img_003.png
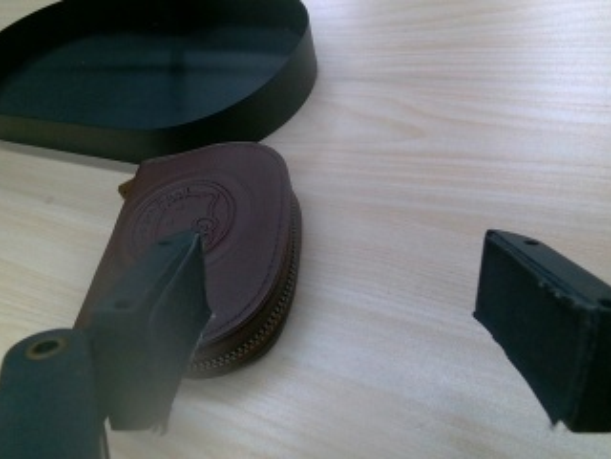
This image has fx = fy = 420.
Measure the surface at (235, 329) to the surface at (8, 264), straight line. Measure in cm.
About 16.1cm.
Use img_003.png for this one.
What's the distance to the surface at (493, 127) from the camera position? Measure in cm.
Approximately 21.0cm.
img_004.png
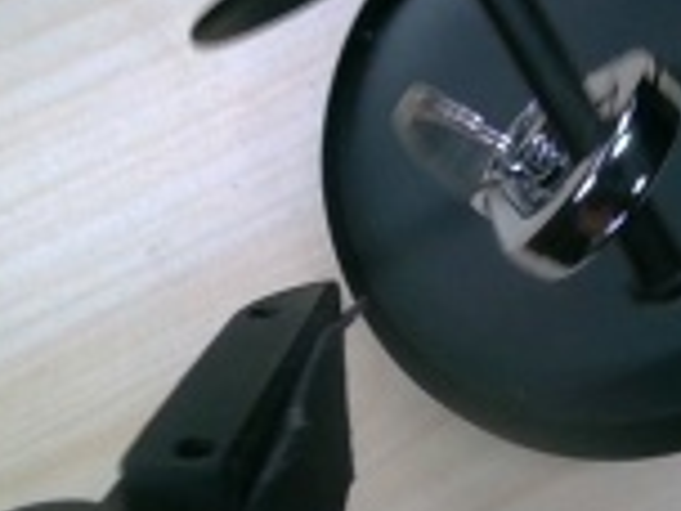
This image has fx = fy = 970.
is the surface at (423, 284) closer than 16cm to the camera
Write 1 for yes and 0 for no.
0
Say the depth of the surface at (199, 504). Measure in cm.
The camera is 7.1cm from the surface at (199, 504).
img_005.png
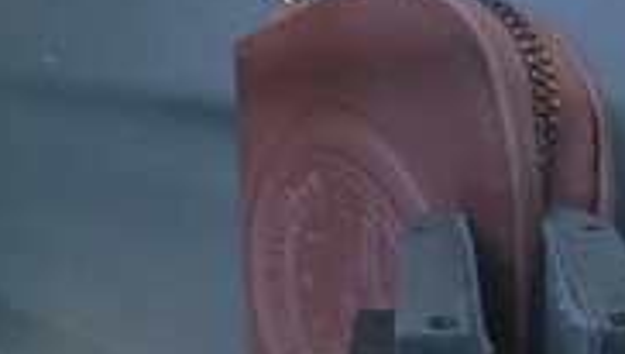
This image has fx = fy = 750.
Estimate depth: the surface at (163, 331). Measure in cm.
I'd estimate 21.0cm.
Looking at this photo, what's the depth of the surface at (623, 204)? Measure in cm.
Roughly 14.6cm from the viewpoint.
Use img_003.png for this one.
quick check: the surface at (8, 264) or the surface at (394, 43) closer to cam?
The surface at (8, 264) is closest.
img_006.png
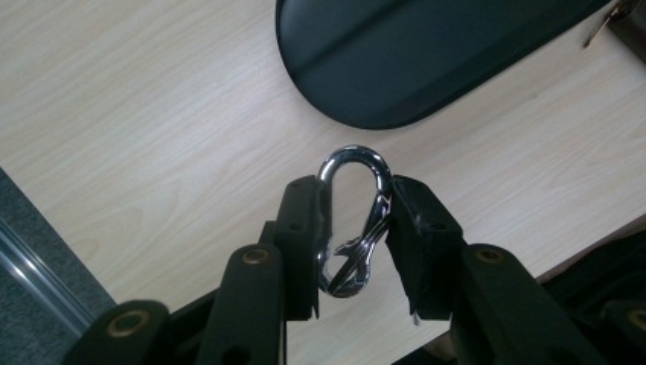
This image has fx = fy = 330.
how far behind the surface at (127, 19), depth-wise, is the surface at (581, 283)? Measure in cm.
10.2cm farther.
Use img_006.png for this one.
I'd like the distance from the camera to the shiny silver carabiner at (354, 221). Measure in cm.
Depth: 28.8cm.
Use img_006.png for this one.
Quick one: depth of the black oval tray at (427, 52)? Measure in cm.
It's roughly 26.4cm from the lens.
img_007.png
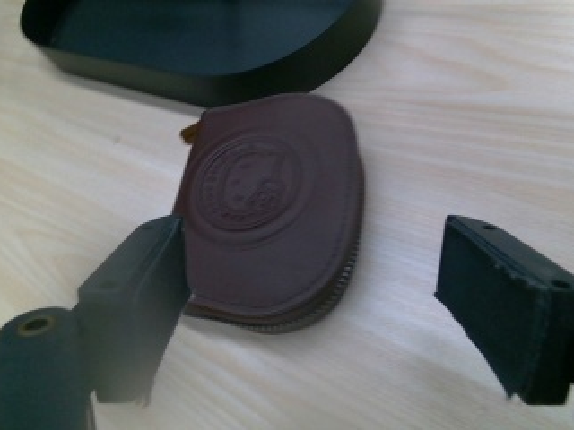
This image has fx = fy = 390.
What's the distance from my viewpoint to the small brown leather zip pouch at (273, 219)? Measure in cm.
The camera is 15.7cm from the small brown leather zip pouch at (273, 219).
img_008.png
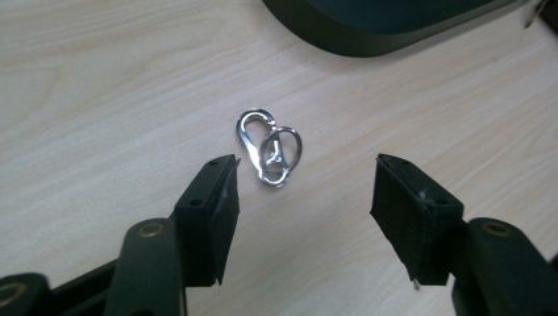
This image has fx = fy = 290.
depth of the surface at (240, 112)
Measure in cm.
That's 17.2cm.
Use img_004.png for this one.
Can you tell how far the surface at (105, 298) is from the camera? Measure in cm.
Around 28.2cm.
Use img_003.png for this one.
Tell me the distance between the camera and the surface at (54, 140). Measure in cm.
The camera is 26.7cm from the surface at (54, 140).
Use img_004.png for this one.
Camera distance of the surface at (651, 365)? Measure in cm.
That's 26.5cm.
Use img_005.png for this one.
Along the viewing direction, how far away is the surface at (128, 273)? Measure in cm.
It's roughly 21.9cm from the lens.
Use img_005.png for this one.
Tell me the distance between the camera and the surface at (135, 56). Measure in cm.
Roughly 22.3cm.
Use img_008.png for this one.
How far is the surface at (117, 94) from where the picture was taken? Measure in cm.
15.6cm.
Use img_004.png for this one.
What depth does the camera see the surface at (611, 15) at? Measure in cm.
That's 25.4cm.
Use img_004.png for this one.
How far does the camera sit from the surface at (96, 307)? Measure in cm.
The surface at (96, 307) sits about 28.2cm away.
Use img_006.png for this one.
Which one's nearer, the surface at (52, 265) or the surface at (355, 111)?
Closer: the surface at (355, 111)
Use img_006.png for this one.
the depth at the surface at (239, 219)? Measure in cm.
About 28.4cm.
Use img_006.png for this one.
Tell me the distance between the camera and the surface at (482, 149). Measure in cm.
Maybe 28.1cm.
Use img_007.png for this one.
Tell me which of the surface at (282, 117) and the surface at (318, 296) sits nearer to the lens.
The surface at (318, 296) is nearer.
